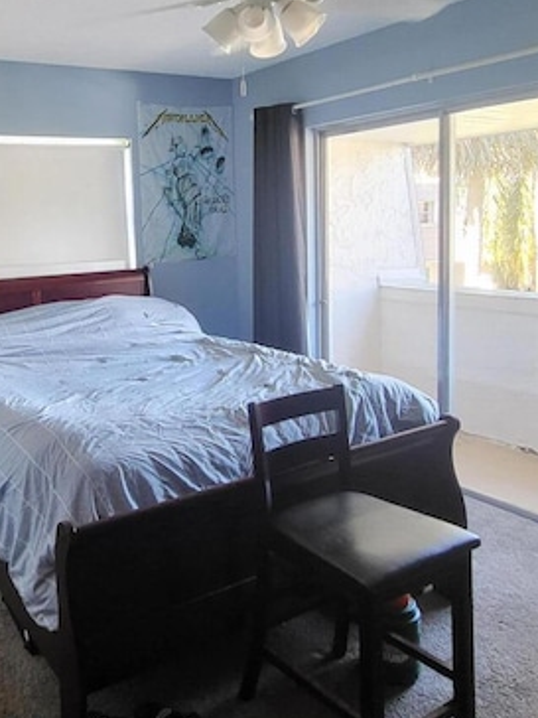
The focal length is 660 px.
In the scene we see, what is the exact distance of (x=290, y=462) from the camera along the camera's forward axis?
2.21 metres

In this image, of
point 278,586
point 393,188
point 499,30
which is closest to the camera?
point 278,586

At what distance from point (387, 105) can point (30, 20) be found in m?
2.03

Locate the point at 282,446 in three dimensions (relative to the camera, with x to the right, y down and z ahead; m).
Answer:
(0.02, 0.26, 2.21)

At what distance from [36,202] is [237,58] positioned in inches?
62.5

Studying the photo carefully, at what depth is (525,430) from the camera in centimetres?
453

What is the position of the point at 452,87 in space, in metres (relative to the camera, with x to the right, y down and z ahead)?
(0.91, -1.41, 3.47)

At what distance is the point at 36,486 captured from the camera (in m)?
2.05

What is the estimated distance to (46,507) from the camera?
6.54ft

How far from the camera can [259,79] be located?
14.6 ft

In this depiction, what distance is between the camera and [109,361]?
328cm

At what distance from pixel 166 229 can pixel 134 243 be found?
252 mm

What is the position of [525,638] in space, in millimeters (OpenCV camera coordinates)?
(830, 920, 2681)

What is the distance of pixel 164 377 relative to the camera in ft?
10.1

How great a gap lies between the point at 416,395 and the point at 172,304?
1.74 meters

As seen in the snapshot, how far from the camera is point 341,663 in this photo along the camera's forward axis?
2.46m

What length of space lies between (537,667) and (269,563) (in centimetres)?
99

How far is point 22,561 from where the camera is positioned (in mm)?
2042

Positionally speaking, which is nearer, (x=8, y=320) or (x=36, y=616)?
(x=36, y=616)

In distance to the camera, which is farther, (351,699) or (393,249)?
(393,249)

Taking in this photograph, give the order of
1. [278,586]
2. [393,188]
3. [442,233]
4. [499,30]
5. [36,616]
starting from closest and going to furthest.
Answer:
[36,616]
[278,586]
[499,30]
[442,233]
[393,188]

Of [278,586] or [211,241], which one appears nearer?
[278,586]

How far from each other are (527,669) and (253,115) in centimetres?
336
